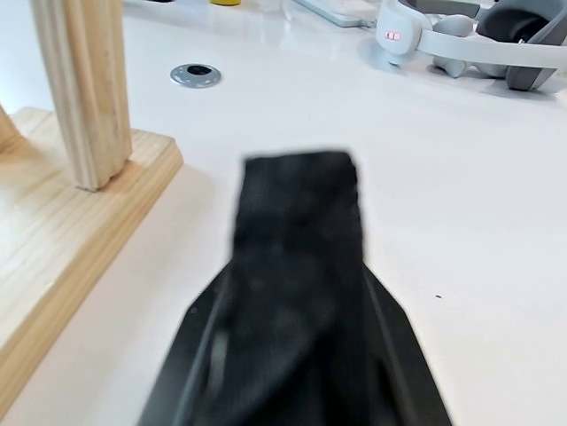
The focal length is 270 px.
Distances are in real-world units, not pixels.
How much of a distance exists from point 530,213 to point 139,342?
30.9 cm

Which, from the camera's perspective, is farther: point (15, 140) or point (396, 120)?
point (396, 120)

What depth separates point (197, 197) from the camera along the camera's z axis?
20.6 centimetres

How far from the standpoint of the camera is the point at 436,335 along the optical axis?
0.522 feet

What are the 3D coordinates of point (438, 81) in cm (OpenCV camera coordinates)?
(21.7, -20.8, 38.9)

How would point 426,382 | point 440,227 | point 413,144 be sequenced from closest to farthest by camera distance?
point 426,382 < point 440,227 < point 413,144

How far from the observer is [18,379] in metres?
0.118

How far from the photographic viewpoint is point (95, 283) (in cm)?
15.5

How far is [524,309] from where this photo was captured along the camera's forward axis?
0.175 m

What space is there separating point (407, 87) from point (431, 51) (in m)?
0.054

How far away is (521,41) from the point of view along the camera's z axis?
42.3 centimetres

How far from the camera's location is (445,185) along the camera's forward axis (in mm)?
245

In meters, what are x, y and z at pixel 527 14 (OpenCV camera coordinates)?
(0.370, -0.326, 0.401)

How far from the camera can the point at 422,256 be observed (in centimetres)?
19.3

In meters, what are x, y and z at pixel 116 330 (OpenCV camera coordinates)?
(-0.091, 0.056, 0.143)

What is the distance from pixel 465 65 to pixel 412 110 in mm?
160

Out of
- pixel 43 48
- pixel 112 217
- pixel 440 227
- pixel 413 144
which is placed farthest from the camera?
pixel 413 144

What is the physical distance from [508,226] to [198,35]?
18.17 inches

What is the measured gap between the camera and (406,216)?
0.216 metres

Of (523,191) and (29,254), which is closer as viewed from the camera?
(29,254)

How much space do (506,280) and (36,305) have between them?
275 millimetres

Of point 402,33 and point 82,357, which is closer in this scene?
point 82,357

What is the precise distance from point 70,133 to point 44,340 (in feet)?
0.338
